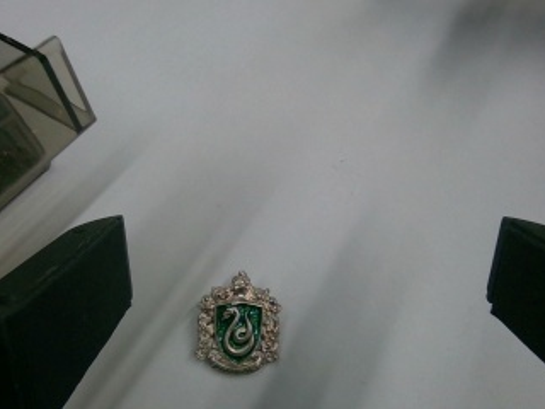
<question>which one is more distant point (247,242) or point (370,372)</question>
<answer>point (247,242)</answer>
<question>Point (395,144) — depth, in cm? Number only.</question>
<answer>21.9</answer>
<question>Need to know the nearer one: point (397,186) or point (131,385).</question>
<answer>point (131,385)</answer>
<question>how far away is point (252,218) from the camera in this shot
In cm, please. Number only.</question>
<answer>18.7</answer>
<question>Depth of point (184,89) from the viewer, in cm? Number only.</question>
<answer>23.1</answer>
